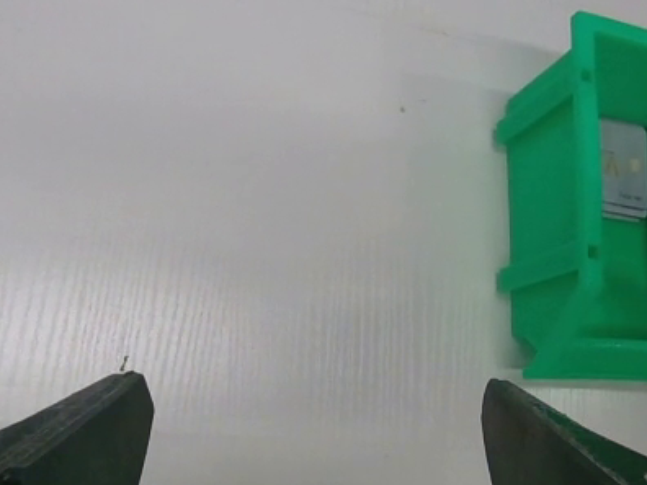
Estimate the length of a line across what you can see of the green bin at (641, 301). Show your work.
Real size ≈ 18.3 cm
Opposite edges: (633, 27), (640, 379)
Size in the image = √((640 − 633)² + (379 − 27)²) = 352 px
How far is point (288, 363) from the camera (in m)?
0.324
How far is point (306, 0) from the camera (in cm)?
35.9
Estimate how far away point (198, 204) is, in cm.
32.3
